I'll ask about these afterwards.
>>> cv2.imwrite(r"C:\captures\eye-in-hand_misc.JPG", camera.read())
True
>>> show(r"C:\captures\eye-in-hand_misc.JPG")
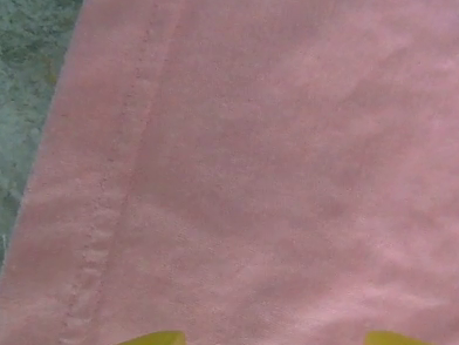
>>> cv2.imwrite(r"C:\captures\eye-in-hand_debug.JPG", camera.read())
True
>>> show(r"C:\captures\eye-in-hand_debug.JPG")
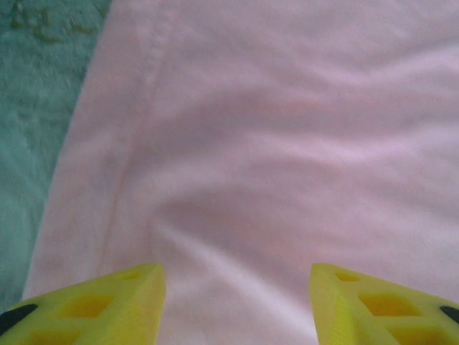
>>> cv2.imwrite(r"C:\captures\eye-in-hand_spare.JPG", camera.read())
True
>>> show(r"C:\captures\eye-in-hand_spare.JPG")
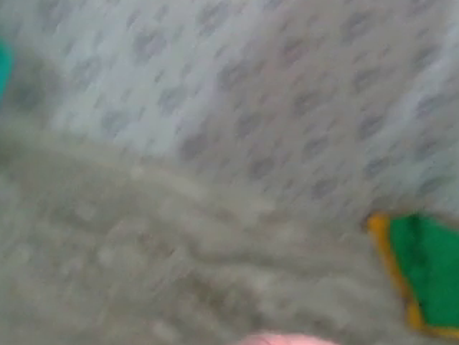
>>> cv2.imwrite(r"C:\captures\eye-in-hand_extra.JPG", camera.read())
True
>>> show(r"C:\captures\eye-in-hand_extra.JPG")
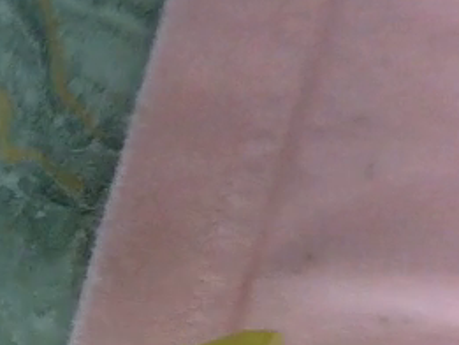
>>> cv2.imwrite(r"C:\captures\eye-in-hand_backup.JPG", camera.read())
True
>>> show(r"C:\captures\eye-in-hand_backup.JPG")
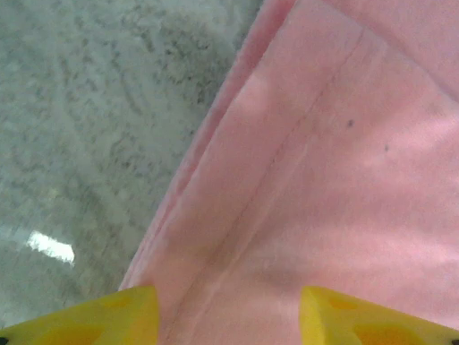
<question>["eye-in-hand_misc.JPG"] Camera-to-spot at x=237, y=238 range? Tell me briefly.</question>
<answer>Roughly 12.7 centimeters from the viewpoint.</answer>
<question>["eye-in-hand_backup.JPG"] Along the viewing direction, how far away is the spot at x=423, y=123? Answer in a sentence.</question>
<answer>It's about 9.6 centimeters away.</answer>
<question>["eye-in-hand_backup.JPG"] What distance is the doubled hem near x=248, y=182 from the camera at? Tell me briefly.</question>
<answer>Estimated at 9.3 centimeters.</answer>
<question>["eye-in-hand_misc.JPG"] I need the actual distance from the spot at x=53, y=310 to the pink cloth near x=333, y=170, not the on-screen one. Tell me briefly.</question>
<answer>~8.3 centimeters</answer>
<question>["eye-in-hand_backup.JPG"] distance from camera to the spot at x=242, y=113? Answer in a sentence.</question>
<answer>It's 8.9 centimeters away.</answer>
